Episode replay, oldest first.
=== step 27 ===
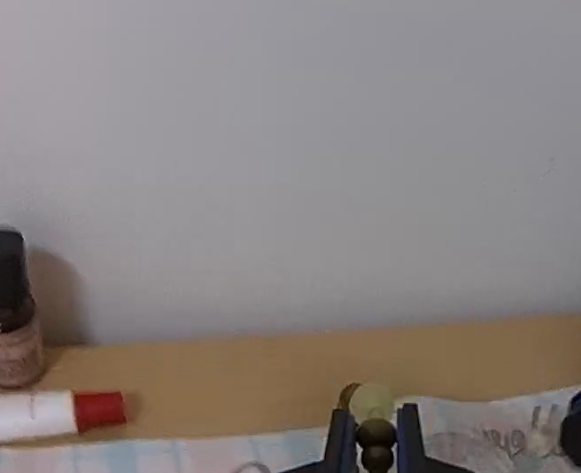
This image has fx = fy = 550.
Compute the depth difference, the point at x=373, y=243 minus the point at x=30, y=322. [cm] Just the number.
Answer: 9.3
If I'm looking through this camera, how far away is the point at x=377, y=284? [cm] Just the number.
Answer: 37.5
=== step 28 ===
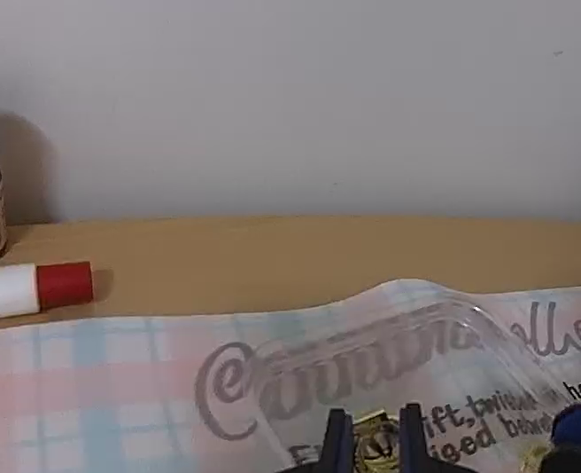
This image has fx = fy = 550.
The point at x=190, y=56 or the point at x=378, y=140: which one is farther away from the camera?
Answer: point at x=378, y=140
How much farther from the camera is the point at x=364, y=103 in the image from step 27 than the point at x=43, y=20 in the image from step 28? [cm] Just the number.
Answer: 7.6
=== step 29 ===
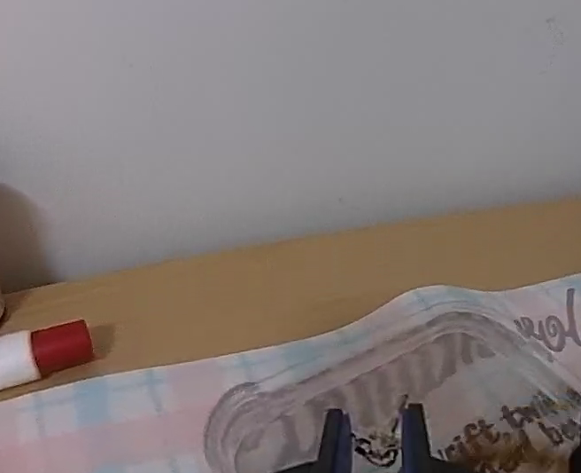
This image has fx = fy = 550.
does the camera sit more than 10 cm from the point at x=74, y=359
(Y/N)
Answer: Y.
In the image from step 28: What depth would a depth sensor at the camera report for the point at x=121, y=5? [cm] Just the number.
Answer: 24.0
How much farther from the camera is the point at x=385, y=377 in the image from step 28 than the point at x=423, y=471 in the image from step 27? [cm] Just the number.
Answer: 15.0
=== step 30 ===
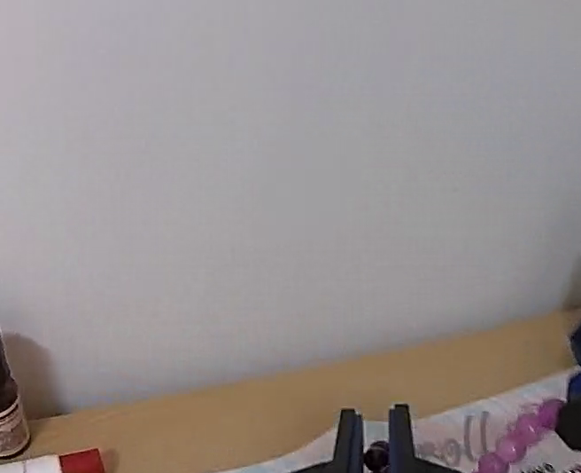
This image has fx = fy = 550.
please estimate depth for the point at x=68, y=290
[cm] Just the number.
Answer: 32.5
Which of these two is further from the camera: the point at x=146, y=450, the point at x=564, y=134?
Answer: point at x=564, y=134
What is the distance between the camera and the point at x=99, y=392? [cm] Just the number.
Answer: 36.1
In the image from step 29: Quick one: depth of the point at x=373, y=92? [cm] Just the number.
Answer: 30.3
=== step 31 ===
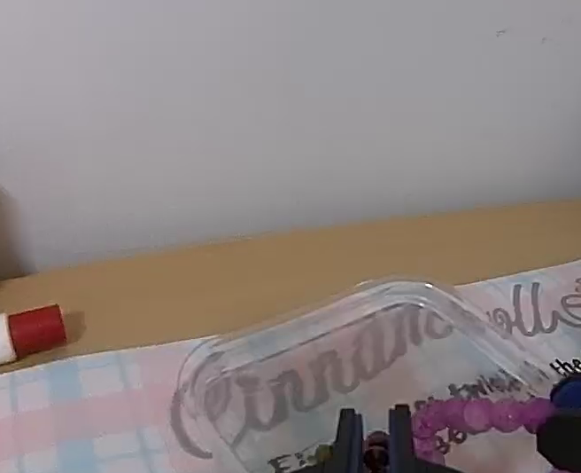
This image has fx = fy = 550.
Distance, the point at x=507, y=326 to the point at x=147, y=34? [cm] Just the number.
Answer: 25.0
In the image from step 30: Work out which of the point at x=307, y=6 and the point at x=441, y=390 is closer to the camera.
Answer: point at x=307, y=6
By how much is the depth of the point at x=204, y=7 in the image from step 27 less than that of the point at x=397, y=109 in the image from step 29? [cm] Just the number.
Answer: 6.0
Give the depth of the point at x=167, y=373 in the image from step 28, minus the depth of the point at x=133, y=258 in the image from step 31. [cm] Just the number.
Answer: -8.8
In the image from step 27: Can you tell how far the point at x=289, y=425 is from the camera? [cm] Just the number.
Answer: 28.4
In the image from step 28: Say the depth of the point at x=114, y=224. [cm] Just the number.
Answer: 29.2
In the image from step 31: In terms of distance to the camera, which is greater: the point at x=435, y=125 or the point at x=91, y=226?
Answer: point at x=435, y=125
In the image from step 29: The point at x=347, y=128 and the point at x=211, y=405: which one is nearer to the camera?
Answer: point at x=211, y=405
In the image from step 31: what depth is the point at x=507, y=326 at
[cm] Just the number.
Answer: 28.1
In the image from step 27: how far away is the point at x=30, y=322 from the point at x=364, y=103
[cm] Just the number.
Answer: 22.0
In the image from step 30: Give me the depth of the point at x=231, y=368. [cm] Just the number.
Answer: 40.3
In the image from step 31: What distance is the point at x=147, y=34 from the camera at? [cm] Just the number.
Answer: 26.3
